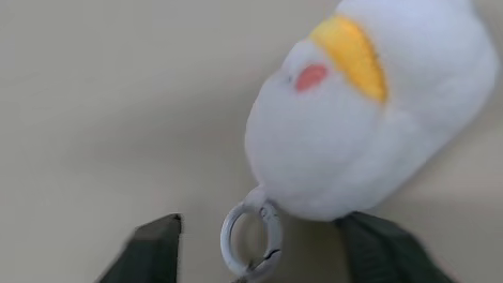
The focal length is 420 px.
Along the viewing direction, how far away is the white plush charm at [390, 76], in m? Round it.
The white plush charm at [390, 76] sits about 0.10 m away.
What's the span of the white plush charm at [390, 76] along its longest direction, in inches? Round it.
3 in, roughly.
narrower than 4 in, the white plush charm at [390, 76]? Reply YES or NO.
YES.
